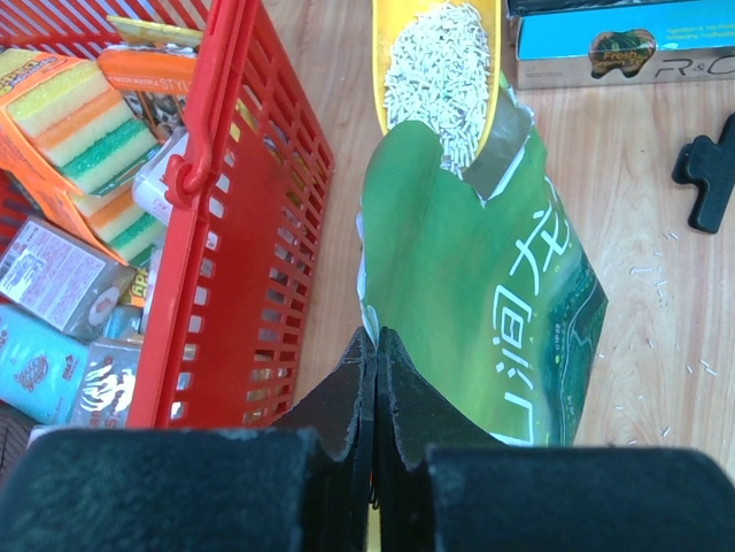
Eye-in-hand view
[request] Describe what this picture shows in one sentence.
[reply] A dark gripper holds the edge of a torn-open green bag with white Chinese characters, next to a yellow scoop of pale pellets and a red plastic basket full of packaged goods.
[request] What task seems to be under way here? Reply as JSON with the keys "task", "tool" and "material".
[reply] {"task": "moving pellets between a scoop and an open bag", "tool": "yellow scoop", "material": "small pale pellets"}
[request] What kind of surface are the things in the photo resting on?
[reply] They are resting on a light brown surface with a wood-grain look.
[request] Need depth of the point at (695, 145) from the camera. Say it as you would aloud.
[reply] thirty-eight centimetres
